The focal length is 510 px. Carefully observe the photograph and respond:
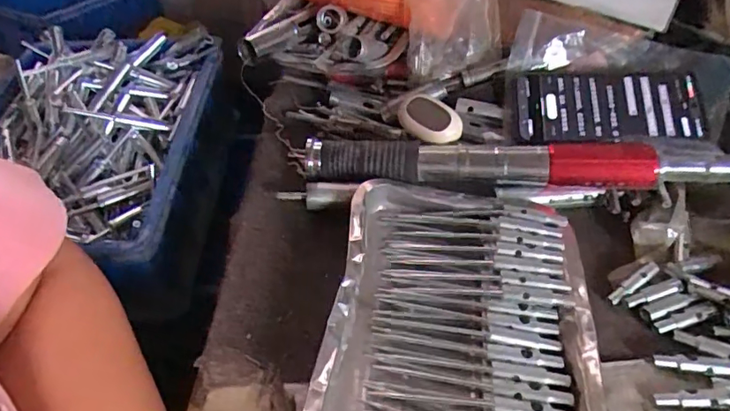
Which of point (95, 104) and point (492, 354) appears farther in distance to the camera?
point (95, 104)

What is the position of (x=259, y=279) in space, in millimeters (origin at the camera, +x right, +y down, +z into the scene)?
(-87, 60, 428)

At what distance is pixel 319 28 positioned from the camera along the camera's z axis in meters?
0.544

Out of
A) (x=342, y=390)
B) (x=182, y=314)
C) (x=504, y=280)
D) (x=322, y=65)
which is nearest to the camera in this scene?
(x=342, y=390)

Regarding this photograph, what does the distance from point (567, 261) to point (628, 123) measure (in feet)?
0.498

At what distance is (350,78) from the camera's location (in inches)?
22.20

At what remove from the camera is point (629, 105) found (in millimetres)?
462

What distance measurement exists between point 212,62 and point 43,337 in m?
0.490

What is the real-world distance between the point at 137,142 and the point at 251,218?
0.857ft

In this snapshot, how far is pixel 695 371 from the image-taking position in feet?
1.210

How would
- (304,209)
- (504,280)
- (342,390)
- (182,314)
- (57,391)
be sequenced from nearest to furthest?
(57,391) < (342,390) < (504,280) < (304,209) < (182,314)

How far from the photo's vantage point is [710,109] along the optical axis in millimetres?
477

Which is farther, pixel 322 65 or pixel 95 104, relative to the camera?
pixel 95 104

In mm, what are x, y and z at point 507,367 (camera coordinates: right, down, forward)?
(97, 109, 358)

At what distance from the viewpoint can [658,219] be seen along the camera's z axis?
17.39 inches

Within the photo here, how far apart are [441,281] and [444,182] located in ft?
0.332

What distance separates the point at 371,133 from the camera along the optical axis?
50.4 centimetres

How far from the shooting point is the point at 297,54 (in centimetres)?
55.1

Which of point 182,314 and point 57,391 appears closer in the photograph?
point 57,391

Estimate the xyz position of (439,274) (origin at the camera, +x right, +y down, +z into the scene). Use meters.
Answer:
(0.058, 0.054, 0.408)

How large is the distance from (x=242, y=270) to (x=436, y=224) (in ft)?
0.550

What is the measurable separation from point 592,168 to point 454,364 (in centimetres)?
21.1

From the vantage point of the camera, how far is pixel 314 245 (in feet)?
1.487
